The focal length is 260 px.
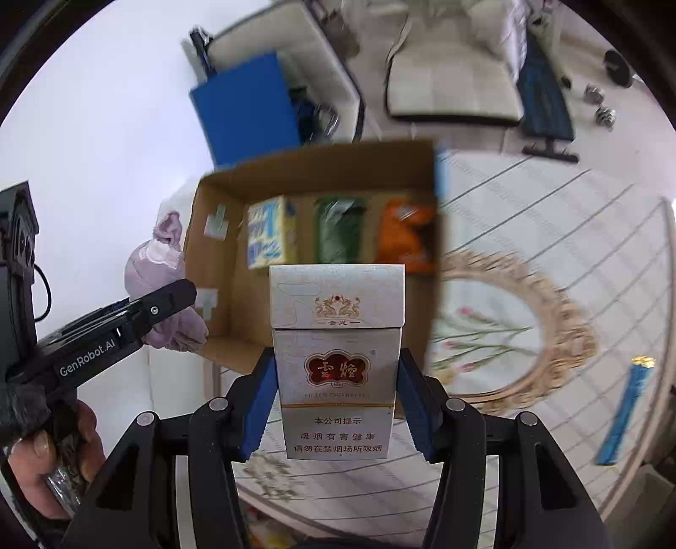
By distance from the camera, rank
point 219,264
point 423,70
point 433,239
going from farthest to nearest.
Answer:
point 423,70
point 219,264
point 433,239

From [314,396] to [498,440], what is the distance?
7.8 centimetres

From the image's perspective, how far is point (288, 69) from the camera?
0.574 m

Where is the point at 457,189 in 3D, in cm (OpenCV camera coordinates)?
(15.4, -12.3, 28.9)

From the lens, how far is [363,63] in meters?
1.047

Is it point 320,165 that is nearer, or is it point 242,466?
point 320,165

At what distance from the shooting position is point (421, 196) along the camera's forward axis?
0.298m

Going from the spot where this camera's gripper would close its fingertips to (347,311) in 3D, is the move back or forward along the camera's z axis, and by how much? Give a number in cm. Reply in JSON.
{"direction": "back", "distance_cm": 2.8}

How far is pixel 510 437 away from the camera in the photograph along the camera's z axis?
60mm

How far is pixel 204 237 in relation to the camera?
1.172 ft

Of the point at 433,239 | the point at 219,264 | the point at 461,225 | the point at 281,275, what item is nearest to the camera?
the point at 281,275

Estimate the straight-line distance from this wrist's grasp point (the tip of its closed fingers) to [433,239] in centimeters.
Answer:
18.5

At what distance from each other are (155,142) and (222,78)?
10.59 inches

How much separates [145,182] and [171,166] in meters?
0.098

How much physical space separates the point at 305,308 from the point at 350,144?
19.9cm

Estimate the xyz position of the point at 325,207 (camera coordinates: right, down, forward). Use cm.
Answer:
(-1.2, -9.4, 29.8)

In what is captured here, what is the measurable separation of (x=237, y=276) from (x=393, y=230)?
10.82 inches

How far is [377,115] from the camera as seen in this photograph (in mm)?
1005

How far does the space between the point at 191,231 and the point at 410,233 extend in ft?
0.982

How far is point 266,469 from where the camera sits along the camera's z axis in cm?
38.6

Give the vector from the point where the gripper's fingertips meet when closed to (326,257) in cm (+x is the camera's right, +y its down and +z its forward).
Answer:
(-1.2, -7.0, 17.2)

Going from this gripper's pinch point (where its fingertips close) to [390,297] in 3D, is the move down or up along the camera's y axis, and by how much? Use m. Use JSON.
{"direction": "up", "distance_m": 0.032}

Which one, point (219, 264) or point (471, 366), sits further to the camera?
point (219, 264)

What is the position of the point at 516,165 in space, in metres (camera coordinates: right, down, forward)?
(0.237, -0.160, 0.254)

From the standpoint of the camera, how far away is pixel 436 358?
0.291 meters

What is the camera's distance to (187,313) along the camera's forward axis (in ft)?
0.630

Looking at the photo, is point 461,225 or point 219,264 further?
point 219,264
